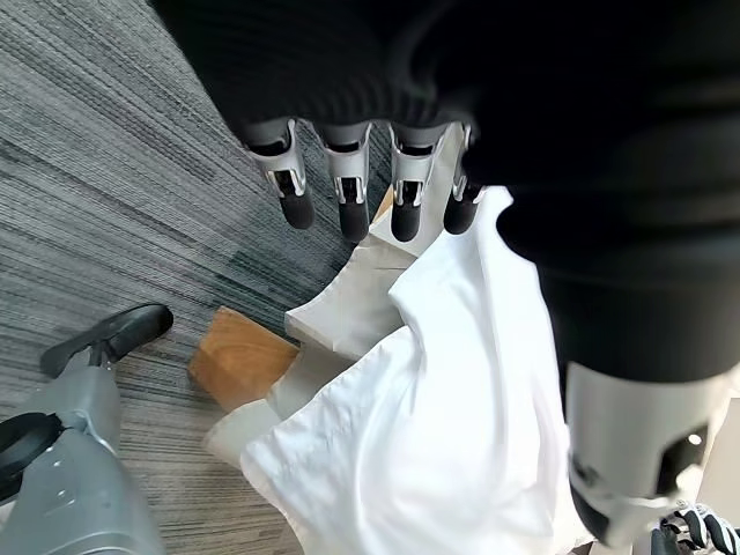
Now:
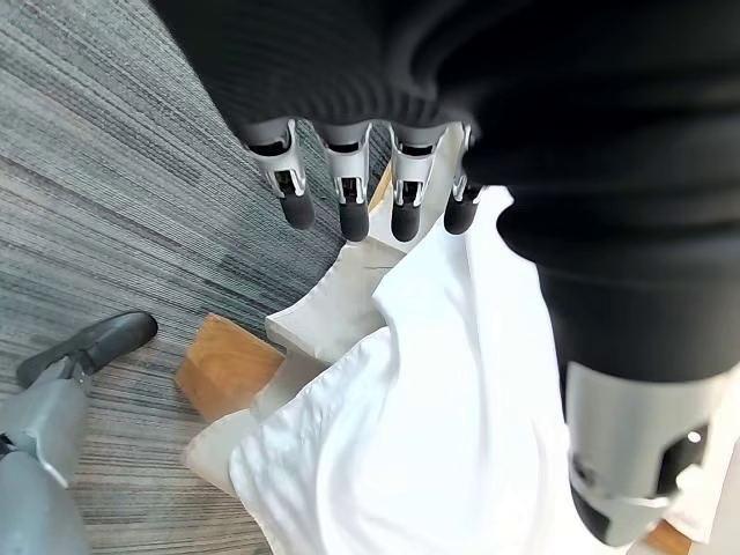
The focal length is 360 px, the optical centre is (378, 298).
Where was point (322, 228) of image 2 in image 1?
[327, 226]
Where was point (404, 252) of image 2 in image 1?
[415, 254]
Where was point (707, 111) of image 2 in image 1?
on the gripper
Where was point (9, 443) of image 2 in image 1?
[61, 422]
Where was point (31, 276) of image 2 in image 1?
[55, 269]
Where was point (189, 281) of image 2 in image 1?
[202, 275]
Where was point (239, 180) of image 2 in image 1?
[251, 179]
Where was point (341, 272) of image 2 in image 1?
[354, 271]
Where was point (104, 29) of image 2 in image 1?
[128, 31]
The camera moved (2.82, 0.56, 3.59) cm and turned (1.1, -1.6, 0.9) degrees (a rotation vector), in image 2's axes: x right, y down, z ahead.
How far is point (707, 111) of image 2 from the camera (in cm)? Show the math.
Match in image 1: it moves with the camera, so can't triangulate
Depth by eye ≈ 4.2 cm
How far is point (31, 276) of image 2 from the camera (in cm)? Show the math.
Match in image 1: (55, 269)
Lens distortion: small
With the camera's turn undone = (55, 269) rotated by (-1.1, 1.6, -0.9) degrees = (73, 281)
Shift in x = 73 - 31 = 42 px
Pixels from centre = 73 - 378 = -305 px
Depth = (focal length · move right - pixels from centre · move ahead) / shift = (360 · 2.82 - (-305) · 3.59) / 42 = (1015.2 - (-1094.95)) / 42 = 2110.15 / 42 = 50.2 cm
